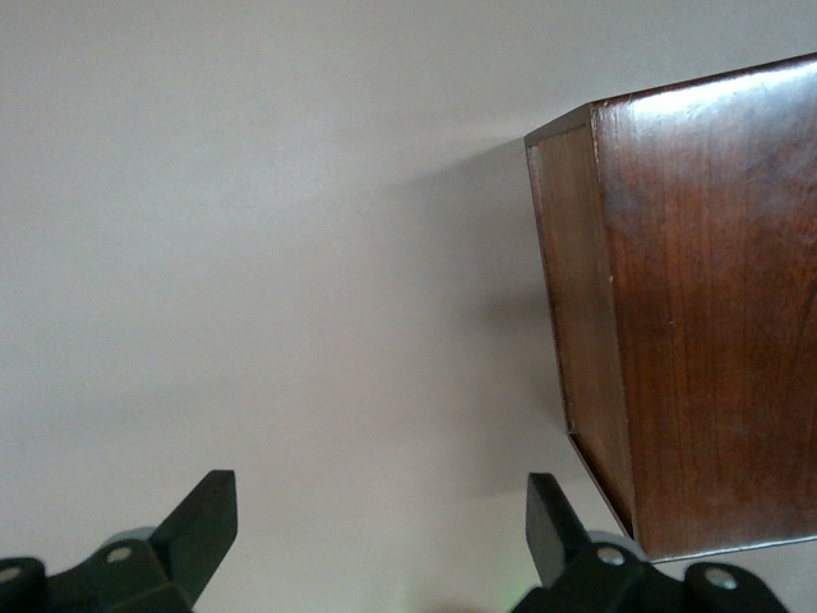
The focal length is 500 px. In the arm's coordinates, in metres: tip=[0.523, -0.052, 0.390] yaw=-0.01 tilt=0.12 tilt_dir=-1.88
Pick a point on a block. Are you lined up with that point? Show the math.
Block: pixel (677, 190)
Going straight down, the gripper lands at: (415, 295)
Error right in the image: about 0.176 m
Error up in the image: about 0.104 m
Image right, in the arm's axes = (cos(yaw), sin(yaw)) = (cos(-0.01), sin(-0.01)) = (1.000, -0.010)
Image up, in the arm's axes = (-sin(yaw), cos(yaw)) = (0.010, 1.000)
Move = error right * image right + error up * image up = 0.176 * (1.000, -0.010) + 0.104 * (0.010, 1.000) = (0.177, 0.102) m
Goal = tip + move = (0.523, -0.052) + (0.177, 0.102) = (0.700, 0.050) m
Distance to move = sqrt(0.177^2 + 0.102^2) = 0.204 m
Lined up (within 0.02 m)? 0.204 >= 0.02, so no
